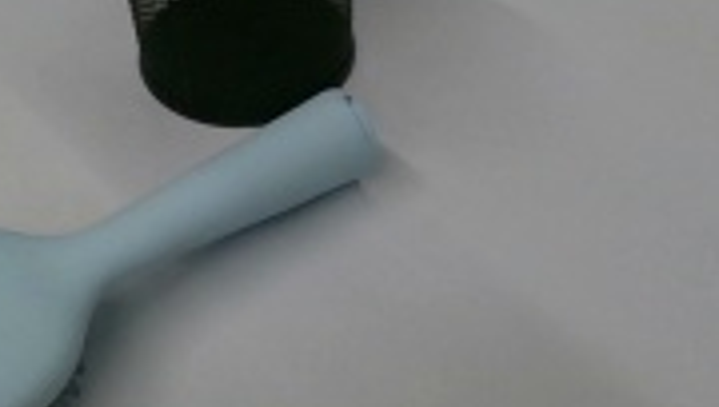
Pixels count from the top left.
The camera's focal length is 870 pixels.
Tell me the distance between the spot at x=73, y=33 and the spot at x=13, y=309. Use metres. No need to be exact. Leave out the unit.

0.16

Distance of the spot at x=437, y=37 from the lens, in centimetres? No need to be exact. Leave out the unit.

34

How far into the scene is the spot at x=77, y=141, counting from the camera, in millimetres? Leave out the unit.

305

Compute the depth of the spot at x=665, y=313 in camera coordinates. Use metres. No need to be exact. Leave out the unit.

0.26

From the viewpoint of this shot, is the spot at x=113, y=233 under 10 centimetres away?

No.

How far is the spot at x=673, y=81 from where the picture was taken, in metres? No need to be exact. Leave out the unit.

0.33

